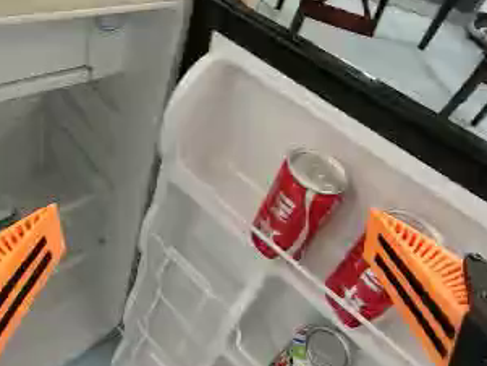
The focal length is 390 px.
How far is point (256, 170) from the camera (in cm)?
40.8
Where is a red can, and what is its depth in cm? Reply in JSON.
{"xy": [308, 188], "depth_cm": 30.5}
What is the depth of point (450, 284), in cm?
12.9
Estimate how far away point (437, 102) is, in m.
2.221
